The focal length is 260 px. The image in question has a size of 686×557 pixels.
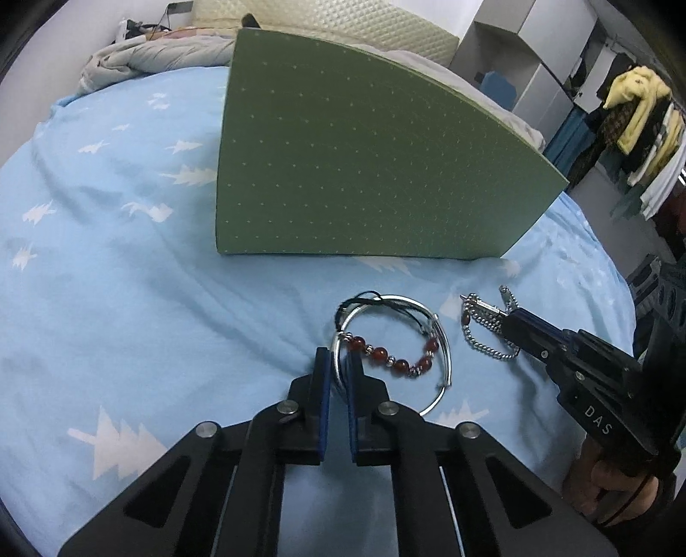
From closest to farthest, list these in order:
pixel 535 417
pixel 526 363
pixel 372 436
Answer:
pixel 372 436 < pixel 535 417 < pixel 526 363

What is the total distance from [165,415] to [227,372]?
34 mm

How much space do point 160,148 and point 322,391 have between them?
0.791ft

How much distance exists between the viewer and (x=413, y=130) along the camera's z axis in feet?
0.318

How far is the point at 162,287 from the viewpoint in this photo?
0.110 m

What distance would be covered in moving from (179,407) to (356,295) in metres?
0.103

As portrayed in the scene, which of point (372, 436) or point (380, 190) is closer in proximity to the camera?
point (372, 436)

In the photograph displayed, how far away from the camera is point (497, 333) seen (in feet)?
0.515

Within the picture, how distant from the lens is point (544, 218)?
1.285 feet

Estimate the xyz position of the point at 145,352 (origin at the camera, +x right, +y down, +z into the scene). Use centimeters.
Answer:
(-8.3, 2.8, 9.1)

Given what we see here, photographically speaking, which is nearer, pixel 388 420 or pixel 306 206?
pixel 388 420

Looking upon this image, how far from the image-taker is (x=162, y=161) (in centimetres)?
16.4

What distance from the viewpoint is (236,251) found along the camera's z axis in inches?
5.12

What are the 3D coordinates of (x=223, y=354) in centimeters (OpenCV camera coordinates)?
(-4.9, 2.9, 10.4)

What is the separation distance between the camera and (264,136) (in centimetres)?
8.4

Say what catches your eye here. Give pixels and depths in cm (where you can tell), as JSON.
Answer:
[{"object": "bangle", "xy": [444, 343]}, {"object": "bed", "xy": [129, 279], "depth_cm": 10.6}]

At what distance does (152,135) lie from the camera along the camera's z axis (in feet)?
0.606

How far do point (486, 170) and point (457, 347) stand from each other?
105mm
